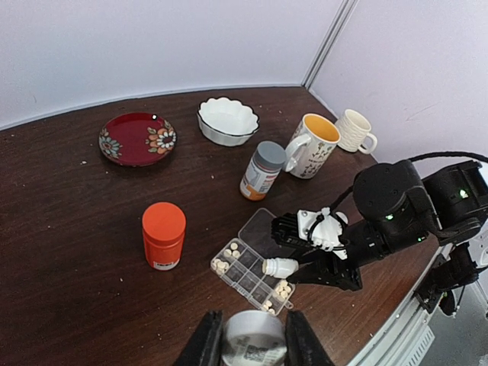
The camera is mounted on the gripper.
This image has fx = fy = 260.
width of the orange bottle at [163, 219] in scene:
4.9 centimeters
